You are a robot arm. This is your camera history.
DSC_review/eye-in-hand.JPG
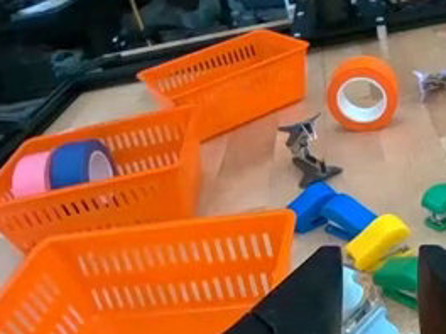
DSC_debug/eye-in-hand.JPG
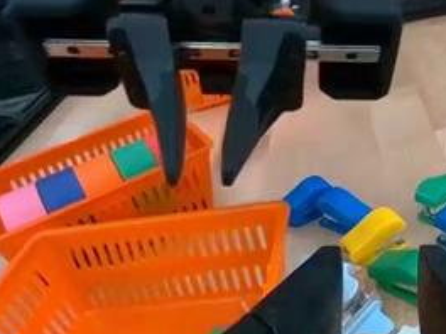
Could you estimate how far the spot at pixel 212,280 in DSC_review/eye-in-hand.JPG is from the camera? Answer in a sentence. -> It's 32.2 cm away.
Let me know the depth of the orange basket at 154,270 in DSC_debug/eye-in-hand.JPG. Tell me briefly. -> About 33.2 cm from the camera.
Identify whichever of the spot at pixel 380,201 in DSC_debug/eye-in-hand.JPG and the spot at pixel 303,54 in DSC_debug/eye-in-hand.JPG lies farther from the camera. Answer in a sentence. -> The spot at pixel 380,201 in DSC_debug/eye-in-hand.JPG is further away.
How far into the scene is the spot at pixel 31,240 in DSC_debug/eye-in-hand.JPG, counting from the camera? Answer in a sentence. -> I'd say 34.0 cm.
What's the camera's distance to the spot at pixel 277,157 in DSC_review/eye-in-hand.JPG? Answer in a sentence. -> I'd estimate 48.4 cm.
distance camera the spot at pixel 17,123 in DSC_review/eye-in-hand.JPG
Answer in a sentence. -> It's about 68.7 cm away.
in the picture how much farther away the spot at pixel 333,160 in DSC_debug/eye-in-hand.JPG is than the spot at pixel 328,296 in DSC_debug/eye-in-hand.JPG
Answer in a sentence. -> My estimate is 35.7 cm.
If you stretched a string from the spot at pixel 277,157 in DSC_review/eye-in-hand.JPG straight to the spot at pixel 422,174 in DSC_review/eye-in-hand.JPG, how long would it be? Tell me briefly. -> About 13.6 cm apart.
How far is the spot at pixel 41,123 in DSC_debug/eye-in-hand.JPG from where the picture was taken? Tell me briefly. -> Around 70.6 cm.
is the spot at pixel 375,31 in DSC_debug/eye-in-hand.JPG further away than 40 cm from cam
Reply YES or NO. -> NO.
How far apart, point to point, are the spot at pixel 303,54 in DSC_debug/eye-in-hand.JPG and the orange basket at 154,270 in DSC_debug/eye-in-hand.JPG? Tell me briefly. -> 15.4 cm or so.
